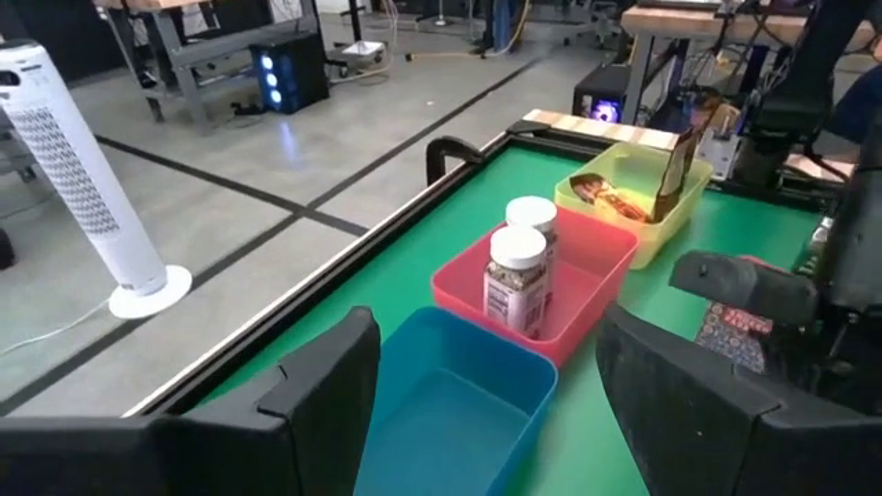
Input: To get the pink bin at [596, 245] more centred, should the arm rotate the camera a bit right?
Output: yes
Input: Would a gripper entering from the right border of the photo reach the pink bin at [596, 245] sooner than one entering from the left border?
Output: yes
